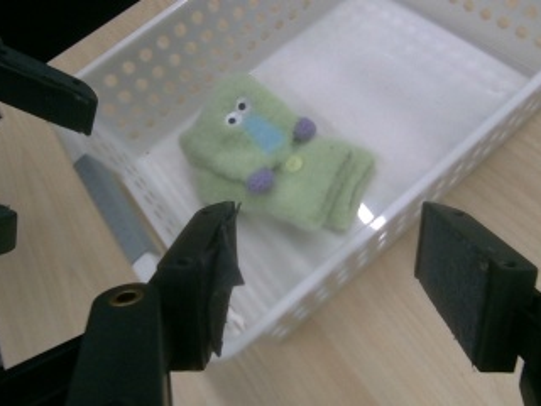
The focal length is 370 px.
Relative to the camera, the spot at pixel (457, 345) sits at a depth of 20 centimetres.
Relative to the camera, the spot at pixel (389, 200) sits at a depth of 24 centimetres.
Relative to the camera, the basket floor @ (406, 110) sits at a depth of 26 centimetres.
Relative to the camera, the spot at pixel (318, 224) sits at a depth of 22 centimetres.
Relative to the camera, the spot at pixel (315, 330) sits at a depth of 22 centimetres.
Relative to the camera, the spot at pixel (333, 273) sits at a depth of 16 centimetres.
